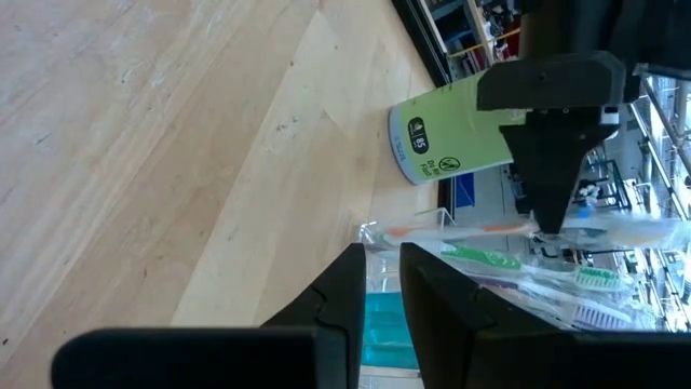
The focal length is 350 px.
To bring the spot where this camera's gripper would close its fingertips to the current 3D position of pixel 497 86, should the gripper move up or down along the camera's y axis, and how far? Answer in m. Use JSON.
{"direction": "up", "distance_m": 0.067}

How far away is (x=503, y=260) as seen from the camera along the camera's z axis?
25.1 cm

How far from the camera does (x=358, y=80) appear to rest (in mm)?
374

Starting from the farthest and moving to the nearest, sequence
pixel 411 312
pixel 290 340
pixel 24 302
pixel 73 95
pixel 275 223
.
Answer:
pixel 275 223, pixel 73 95, pixel 24 302, pixel 411 312, pixel 290 340

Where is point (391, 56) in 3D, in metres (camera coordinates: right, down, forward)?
(0.059, -0.188, 0.467)

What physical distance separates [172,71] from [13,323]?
0.13m

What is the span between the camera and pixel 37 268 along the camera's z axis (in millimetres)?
127

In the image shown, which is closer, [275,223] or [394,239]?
[275,223]

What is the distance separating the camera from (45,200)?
13.3 centimetres

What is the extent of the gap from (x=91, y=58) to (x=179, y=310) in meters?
0.12

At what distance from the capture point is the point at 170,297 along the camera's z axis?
0.16 meters

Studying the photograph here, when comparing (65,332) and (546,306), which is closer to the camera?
(65,332)

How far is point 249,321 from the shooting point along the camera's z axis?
0.20m

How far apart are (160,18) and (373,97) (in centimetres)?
24.4

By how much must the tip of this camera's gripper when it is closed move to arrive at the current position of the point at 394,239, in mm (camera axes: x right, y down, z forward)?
(30, 18, 187)

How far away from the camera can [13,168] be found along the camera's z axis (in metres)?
0.13

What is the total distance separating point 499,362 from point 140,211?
6.42 inches

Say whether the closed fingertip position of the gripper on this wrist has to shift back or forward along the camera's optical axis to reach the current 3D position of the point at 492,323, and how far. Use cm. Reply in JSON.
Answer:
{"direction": "back", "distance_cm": 5.0}

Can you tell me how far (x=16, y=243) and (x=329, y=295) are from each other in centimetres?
12.7

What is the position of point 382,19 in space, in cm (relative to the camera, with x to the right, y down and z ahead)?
(4.8, -23.8, 46.9)

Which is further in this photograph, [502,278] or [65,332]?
[502,278]

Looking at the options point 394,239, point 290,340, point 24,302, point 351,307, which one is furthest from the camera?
point 394,239

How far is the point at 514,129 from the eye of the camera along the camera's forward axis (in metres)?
0.20

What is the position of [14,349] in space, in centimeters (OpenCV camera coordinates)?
(-11.3, 5.2, 11.8)

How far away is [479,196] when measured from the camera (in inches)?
156.35

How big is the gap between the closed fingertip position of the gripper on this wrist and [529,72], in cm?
10.2

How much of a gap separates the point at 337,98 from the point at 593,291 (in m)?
0.25
